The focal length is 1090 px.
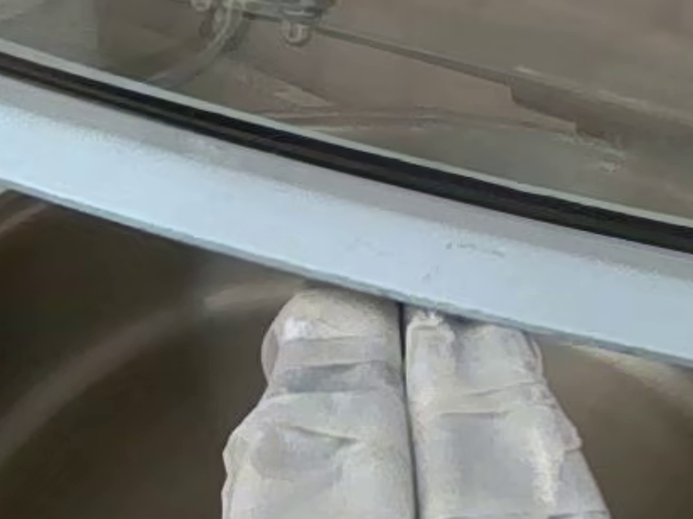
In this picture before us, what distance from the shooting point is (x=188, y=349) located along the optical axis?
1.388ft

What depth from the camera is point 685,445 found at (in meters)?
0.372

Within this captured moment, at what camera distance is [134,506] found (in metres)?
0.388

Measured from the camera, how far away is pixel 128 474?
1.298 ft
